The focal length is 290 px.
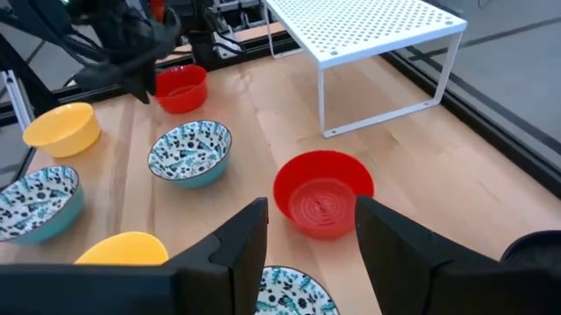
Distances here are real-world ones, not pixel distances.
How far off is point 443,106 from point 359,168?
0.24 m

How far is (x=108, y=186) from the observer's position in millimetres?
447

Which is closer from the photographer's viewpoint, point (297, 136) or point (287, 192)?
point (287, 192)

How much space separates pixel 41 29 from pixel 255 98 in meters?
0.33

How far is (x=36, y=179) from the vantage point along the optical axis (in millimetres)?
410

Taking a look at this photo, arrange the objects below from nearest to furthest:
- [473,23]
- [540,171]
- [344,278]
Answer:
[344,278] < [540,171] < [473,23]

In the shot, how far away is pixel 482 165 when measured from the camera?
0.38 meters

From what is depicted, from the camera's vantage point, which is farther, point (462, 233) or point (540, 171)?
point (540, 171)

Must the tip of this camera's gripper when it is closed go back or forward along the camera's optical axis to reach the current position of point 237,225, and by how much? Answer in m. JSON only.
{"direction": "back", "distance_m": 0.031}

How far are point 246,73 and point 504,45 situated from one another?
2.43 m

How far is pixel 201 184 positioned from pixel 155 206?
0.241 ft

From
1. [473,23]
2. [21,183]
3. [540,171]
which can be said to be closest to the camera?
[540,171]

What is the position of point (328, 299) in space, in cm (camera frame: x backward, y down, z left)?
(-24.1, 12.0, -3.9)

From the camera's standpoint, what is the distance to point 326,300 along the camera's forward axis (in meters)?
0.24

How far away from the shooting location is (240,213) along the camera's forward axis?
0.09m

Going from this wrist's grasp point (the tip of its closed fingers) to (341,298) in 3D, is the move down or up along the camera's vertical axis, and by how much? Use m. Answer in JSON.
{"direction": "down", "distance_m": 0.126}

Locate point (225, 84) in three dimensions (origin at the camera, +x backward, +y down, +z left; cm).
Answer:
(-61.8, -16.4, 12.3)

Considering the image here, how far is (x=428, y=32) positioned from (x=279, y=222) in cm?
32.4

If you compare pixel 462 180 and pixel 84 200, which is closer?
pixel 462 180

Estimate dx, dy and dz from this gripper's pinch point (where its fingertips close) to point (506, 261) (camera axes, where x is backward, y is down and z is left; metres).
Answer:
(-0.103, 0.059, -0.159)

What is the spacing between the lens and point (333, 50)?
37.7 centimetres

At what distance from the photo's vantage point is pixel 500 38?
2220 mm

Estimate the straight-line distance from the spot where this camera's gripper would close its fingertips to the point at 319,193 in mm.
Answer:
278

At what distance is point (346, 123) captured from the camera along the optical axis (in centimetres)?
47.9

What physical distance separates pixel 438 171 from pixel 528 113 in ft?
5.73

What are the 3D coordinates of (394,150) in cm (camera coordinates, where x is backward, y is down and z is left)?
(-42.3, -1.3, -16.7)

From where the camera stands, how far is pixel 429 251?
6.3cm
